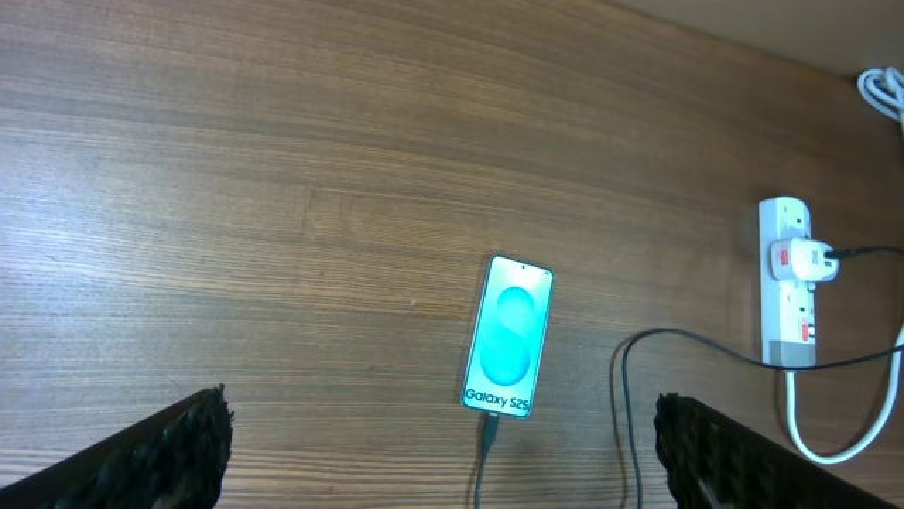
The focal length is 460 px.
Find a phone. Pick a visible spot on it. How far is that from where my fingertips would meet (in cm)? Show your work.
Where the fingertips would meet: at (448, 417), depth ≈ 9.5 cm
Phone: at (516, 299), depth ≈ 44.7 cm
Ahead = object depth - fingertip depth = 44.7 - 9.5 = 35.2 cm
Right of the fingertips ≈ 6.2 cm
Down from the fingertips ≈ 0.8 cm
Total distance = sqrt(ahead^2 + right^2 + down^2) = sqrt(35.2^2 + 6.2^2 + 0.8^2) = 35.8 cm
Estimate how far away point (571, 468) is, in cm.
44.7
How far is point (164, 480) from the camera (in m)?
0.08
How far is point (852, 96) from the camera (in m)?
0.66
